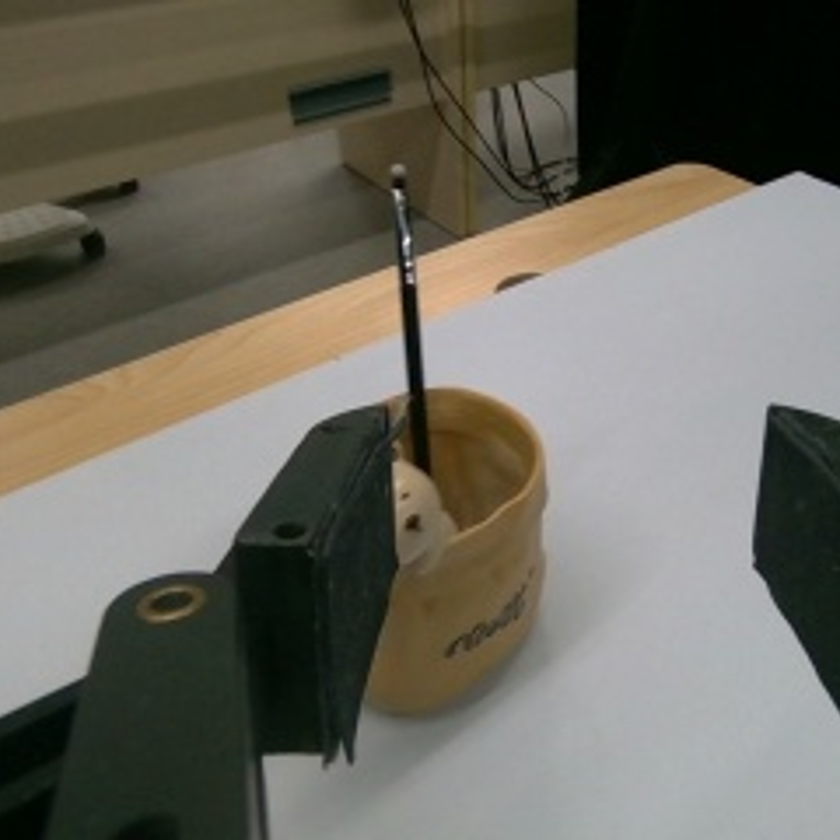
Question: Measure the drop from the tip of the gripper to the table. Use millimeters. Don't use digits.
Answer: one hundred sixty millimetres

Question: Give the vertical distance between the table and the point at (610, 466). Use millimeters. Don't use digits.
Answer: zero millimetres

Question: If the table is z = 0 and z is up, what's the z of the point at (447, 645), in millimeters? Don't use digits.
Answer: thirty-six millimetres

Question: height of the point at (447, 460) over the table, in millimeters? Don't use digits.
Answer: fifty-two millimetres

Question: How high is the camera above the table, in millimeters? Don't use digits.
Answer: two hundred thirty-nine millimetres

